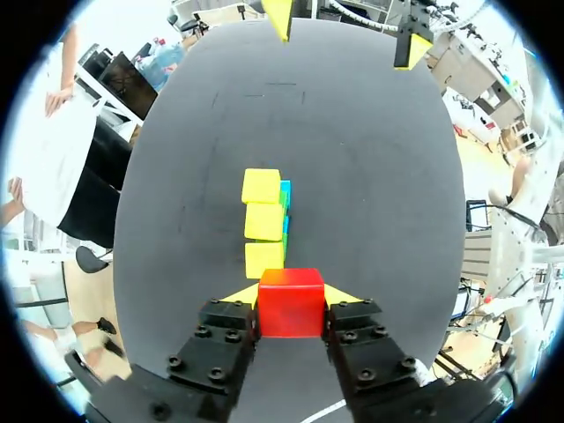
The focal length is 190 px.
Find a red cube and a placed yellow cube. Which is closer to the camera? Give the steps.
Red cube: pixel (291, 293), depth ≈ 8.2 cm
Placed yellow cube: pixel (265, 218), depth ≈ 15.8 cm
Depths: 8.2 < 15.8
Closer: red cube
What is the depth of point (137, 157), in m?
0.264
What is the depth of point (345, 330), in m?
0.064
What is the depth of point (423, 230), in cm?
23.8
